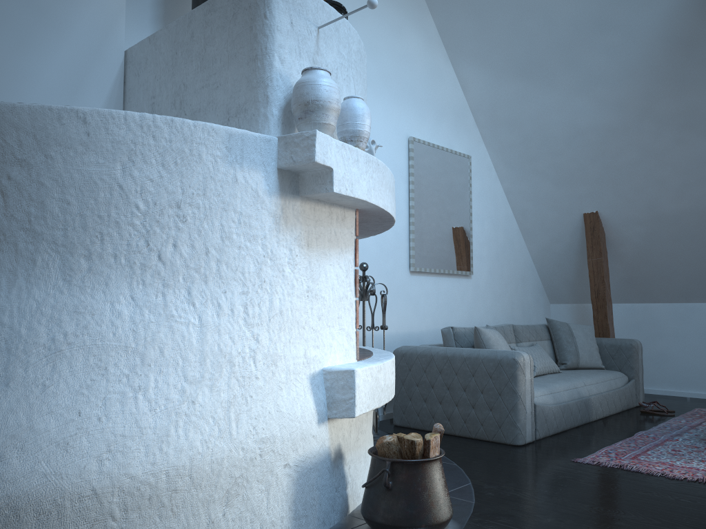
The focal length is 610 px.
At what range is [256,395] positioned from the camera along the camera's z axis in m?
2.24

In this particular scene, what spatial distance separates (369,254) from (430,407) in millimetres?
1299

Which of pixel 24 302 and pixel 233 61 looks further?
pixel 233 61

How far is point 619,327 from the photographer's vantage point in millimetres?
6681

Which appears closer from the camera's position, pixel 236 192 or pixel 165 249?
pixel 165 249

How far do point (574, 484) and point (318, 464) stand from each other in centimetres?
147

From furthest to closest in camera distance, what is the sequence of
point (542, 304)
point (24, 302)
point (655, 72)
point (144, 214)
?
point (542, 304)
point (655, 72)
point (144, 214)
point (24, 302)

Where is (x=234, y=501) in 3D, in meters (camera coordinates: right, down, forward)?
(-0.41, 0.82, 2.10)

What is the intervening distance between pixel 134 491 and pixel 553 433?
3.30 meters

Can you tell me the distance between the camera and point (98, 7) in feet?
10.5

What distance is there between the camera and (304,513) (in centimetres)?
238

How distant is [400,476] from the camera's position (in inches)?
95.3

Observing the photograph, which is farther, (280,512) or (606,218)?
(606,218)

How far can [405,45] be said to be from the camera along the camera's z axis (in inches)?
214

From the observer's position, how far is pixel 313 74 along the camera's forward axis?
246cm

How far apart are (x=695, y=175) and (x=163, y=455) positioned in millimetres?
5188

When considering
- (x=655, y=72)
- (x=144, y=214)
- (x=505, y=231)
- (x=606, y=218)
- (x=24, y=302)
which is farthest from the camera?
(x=505, y=231)

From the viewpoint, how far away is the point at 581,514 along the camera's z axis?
2682 millimetres

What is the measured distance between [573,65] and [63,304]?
4.79 meters

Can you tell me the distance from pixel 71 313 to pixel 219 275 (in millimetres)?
514

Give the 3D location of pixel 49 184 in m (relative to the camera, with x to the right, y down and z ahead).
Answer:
(-1.01, -0.26, 2.03)

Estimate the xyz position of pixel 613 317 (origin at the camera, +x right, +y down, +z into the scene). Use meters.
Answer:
(2.87, 0.58, 6.73)

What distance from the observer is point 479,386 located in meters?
4.18
